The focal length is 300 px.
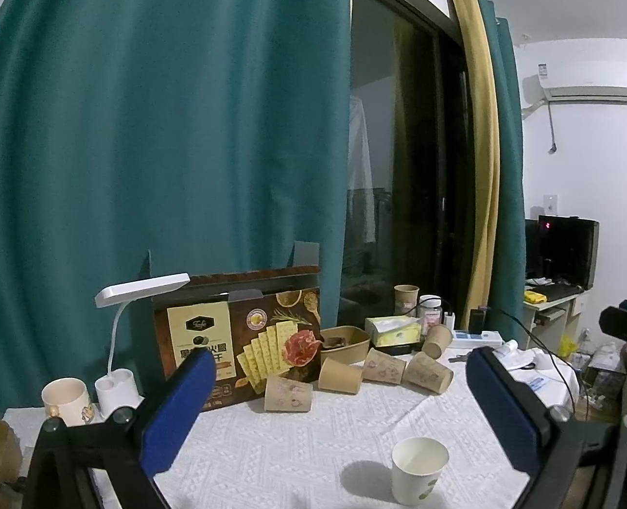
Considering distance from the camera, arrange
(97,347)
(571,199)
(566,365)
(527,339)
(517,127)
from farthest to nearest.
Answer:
(571,199)
(517,127)
(527,339)
(566,365)
(97,347)

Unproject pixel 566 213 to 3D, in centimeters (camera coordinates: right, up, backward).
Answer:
(182.8, 32.0, -159.0)

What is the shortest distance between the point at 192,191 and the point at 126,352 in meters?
0.36

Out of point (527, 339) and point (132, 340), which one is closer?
point (132, 340)

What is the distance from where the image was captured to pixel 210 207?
57.7 cm

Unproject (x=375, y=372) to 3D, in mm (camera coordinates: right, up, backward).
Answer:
(128, -250, -586)

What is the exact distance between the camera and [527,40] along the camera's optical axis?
1.54 m

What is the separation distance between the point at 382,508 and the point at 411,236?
1.29 meters

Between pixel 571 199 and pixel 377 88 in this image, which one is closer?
pixel 377 88

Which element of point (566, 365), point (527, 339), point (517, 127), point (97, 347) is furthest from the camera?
point (517, 127)

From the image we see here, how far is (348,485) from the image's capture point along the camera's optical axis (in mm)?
321

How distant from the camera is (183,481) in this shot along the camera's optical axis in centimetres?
30.3

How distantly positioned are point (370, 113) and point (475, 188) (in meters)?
0.58

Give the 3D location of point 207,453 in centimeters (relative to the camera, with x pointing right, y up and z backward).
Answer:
(-17.6, -31.0, -37.5)

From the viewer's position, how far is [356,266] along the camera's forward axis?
1.54 metres

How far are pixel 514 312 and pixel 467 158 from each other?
0.73 metres

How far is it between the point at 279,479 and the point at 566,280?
2.01 meters

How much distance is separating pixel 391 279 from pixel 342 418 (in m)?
1.12

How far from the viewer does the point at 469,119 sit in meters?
1.14

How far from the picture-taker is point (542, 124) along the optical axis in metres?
1.66

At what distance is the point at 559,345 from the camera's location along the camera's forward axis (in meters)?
1.31

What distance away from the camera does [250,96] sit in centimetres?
58.9

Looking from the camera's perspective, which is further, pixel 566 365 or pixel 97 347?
pixel 566 365
